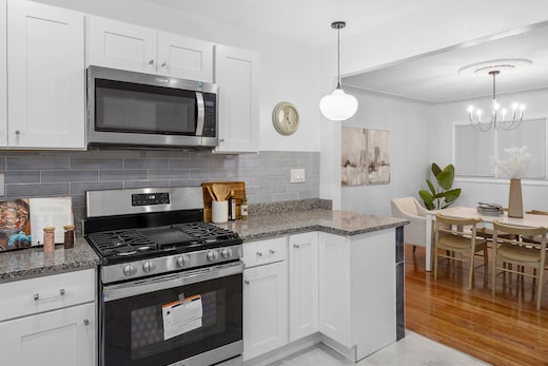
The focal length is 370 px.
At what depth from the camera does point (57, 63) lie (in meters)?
1.98

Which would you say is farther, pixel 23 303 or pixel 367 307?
pixel 367 307

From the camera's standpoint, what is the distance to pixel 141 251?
5.96 ft

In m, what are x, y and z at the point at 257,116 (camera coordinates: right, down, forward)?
(-0.12, -0.49, 2.75)

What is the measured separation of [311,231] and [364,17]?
5.55 ft

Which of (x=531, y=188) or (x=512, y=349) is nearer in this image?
(x=512, y=349)

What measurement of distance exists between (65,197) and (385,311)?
7.33 ft

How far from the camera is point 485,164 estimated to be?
20.7 feet

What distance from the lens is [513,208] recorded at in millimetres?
4150

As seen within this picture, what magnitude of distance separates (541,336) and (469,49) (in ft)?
8.96

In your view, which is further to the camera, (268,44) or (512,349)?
(268,44)

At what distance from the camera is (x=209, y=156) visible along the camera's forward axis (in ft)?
9.36

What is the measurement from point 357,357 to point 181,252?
4.73 feet

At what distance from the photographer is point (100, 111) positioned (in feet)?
6.77

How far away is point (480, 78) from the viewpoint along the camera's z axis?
497 centimetres

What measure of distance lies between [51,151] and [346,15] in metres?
2.24

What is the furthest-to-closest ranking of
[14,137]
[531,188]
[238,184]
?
1. [531,188]
2. [238,184]
3. [14,137]

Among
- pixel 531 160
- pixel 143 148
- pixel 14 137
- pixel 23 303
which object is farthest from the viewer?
pixel 531 160

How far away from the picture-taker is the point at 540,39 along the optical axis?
3.42 meters

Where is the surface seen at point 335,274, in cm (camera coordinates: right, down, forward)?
(42, 62, 250)

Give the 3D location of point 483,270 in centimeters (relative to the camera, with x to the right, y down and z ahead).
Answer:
(262, 109, 455)

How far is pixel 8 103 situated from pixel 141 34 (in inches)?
31.7

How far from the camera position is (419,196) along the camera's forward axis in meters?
6.61
